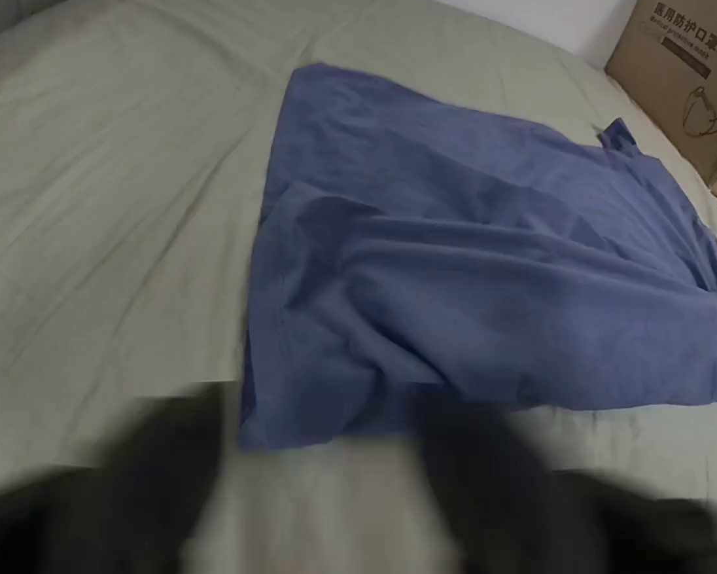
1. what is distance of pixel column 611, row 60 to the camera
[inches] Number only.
34.9
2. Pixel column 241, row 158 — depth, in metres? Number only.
0.259
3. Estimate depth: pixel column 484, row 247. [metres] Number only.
0.235
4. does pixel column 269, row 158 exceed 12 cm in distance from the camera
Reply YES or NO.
YES
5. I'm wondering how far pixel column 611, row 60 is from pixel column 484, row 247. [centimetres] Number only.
121.3
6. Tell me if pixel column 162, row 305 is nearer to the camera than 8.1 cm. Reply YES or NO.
NO
